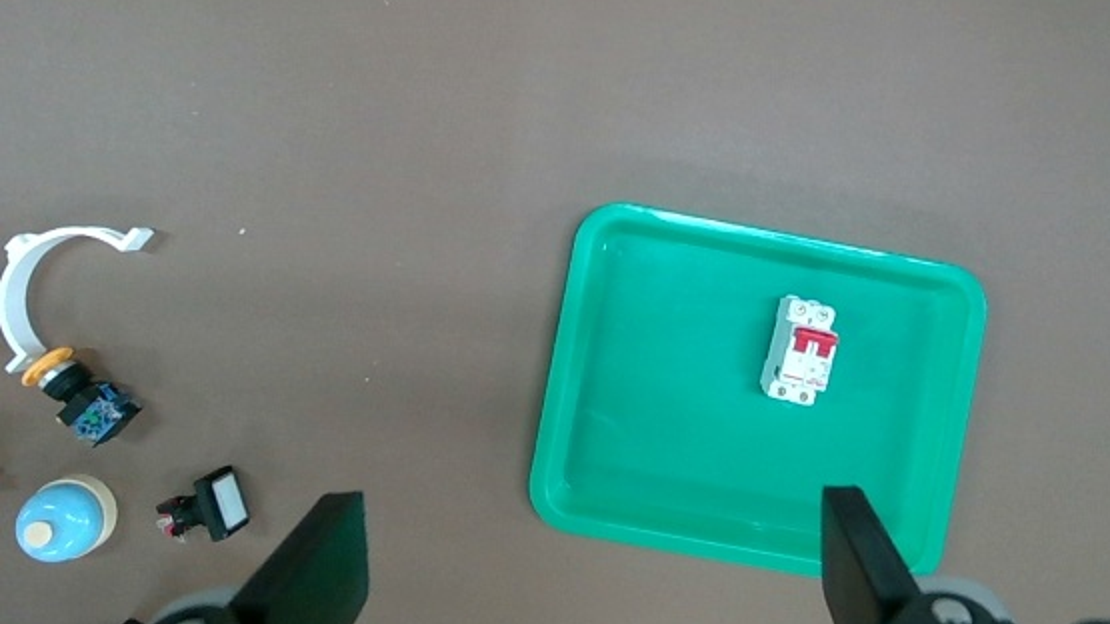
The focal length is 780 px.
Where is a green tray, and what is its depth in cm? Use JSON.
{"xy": [665, 453], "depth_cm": 63.5}
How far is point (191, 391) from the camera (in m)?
0.630
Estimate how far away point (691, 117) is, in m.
0.636
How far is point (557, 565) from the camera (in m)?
0.633
